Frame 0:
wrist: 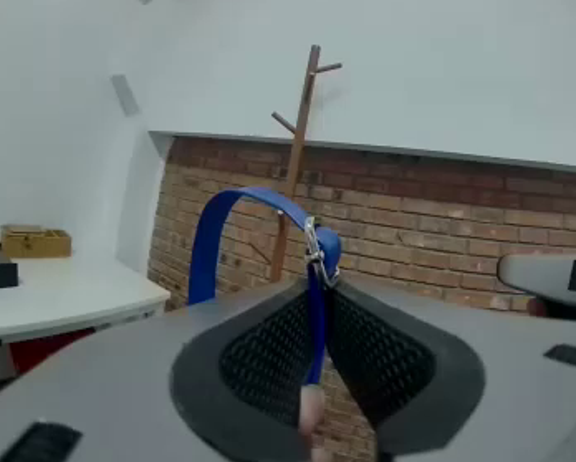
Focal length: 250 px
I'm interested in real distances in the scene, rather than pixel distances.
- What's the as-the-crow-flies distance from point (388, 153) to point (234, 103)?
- About 64.1 cm
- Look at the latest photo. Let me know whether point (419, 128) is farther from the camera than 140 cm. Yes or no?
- No
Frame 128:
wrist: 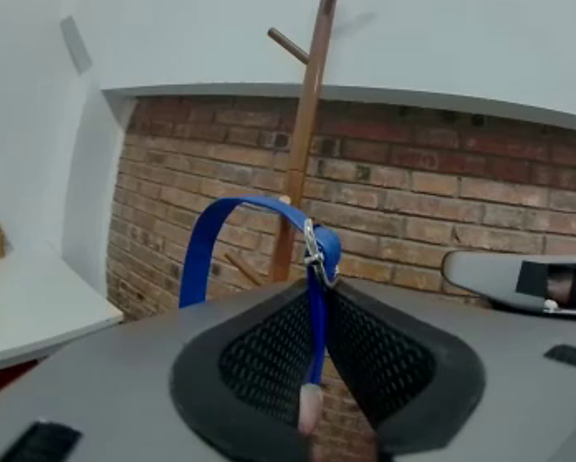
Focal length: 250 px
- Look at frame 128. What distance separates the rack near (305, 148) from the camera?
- About 37.4 cm
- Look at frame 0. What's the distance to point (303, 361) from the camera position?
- About 10.9 cm
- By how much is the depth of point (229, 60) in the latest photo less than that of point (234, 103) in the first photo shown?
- 38.2 cm
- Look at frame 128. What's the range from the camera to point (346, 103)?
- About 57.5 cm
